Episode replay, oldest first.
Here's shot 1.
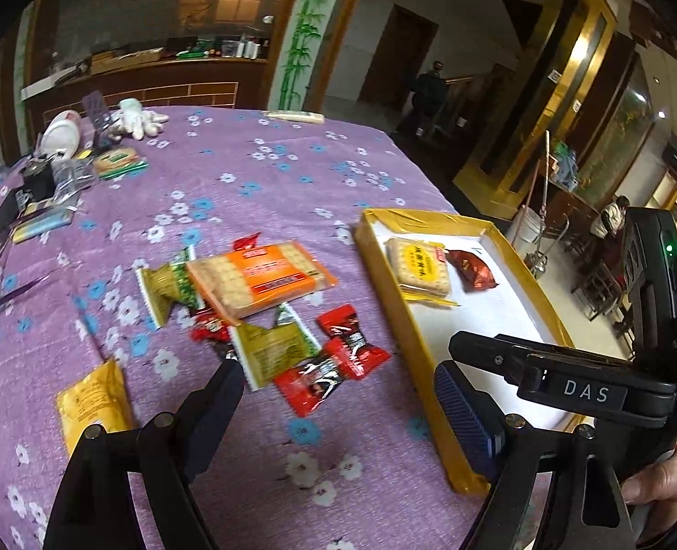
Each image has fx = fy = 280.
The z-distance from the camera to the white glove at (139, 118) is 0.37 metres.
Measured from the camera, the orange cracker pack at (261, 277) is 0.22 metres away.
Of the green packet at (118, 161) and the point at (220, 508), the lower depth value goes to the point at (220, 508).
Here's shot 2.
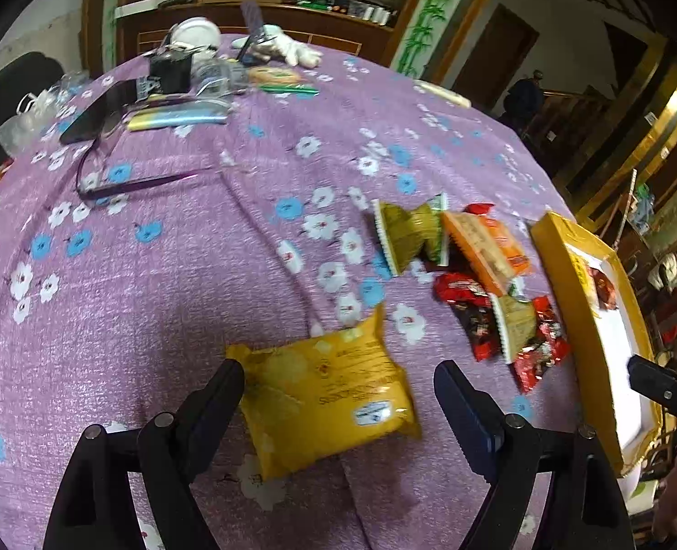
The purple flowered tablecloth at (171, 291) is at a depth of 0.14 metres.
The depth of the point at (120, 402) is 0.10 metres.
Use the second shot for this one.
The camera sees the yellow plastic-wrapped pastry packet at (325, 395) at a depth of 0.10 metres.
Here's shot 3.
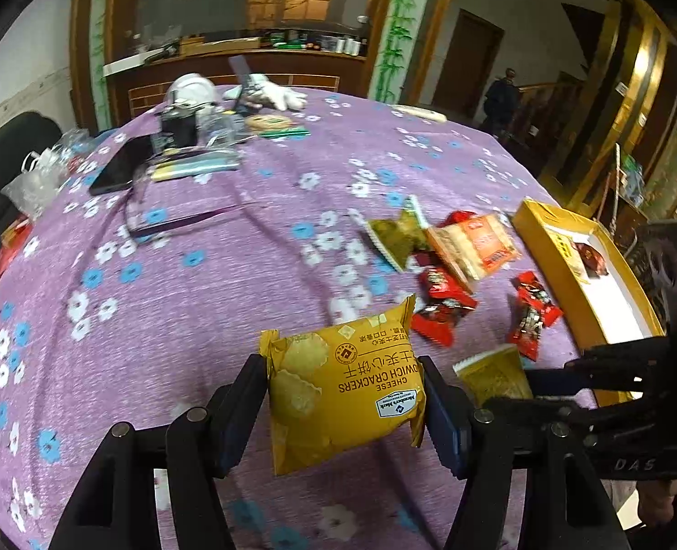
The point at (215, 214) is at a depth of 0.22 metres.
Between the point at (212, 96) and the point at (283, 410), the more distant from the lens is the point at (212, 96).
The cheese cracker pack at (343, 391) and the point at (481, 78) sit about 5.36 metres from each other.
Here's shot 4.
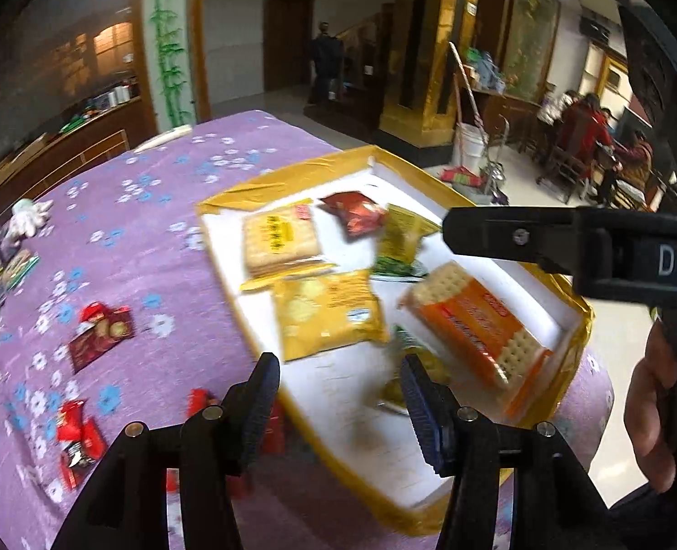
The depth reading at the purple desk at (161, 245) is 0.27 metres.
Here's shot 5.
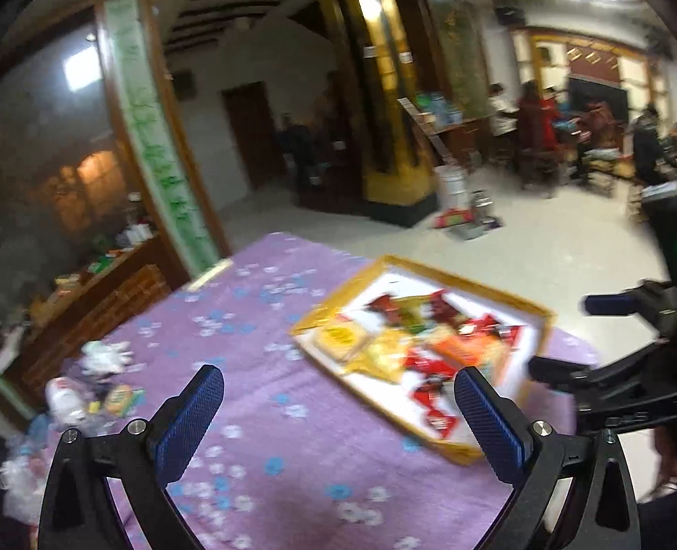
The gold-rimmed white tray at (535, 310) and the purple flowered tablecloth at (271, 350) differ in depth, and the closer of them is the gold-rimmed white tray.
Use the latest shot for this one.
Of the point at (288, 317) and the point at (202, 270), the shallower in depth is the point at (288, 317).
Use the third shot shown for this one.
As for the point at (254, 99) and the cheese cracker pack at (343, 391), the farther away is the point at (254, 99).
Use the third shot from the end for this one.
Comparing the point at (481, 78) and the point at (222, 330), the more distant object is the point at (481, 78).
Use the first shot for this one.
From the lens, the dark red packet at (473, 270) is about 0.32 metres away.
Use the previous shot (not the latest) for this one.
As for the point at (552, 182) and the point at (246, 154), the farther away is the point at (552, 182).
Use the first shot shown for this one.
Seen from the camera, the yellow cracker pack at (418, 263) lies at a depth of 0.31 metres.
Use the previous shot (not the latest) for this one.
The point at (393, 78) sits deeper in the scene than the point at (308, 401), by 1.57 metres.
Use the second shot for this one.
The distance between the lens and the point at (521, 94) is 2.02 metres.
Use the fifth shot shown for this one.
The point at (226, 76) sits 3.59 metres from the camera.
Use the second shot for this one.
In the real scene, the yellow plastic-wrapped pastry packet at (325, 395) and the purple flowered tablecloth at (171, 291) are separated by 0.10 metres, point to point.
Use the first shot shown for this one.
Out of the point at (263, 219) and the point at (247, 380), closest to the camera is the point at (247, 380).
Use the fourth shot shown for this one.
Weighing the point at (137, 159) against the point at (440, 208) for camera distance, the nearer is the point at (440, 208).
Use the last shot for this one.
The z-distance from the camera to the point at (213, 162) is 4.10 metres.
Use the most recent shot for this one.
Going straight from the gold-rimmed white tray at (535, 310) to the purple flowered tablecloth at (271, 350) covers 0.42 metres.
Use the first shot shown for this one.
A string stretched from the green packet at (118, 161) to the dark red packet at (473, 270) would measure 0.53 metres.
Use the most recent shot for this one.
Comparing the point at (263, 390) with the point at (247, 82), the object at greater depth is the point at (247, 82).
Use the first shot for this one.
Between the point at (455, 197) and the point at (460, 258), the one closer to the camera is the point at (460, 258).
